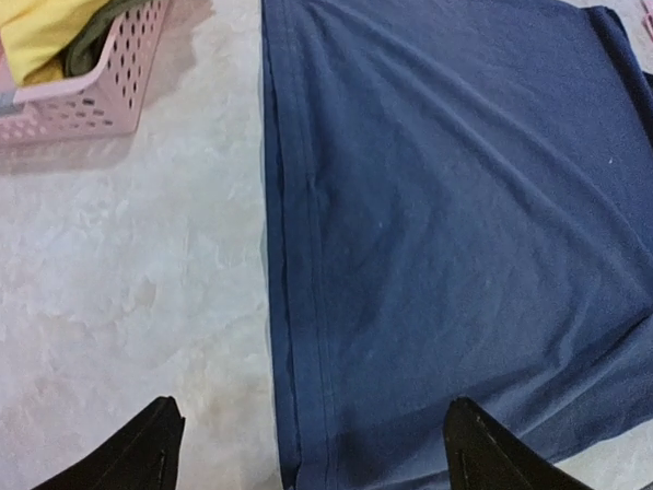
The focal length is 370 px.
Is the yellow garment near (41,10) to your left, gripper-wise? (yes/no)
Yes.
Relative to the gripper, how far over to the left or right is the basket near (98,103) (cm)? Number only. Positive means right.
-14
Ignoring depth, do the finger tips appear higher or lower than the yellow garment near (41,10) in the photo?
Lower.
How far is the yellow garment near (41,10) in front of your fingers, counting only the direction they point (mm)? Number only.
136
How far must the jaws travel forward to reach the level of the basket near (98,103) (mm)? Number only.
157
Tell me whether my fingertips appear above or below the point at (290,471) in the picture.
Above.
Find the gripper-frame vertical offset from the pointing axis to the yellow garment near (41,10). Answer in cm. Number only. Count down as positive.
-14
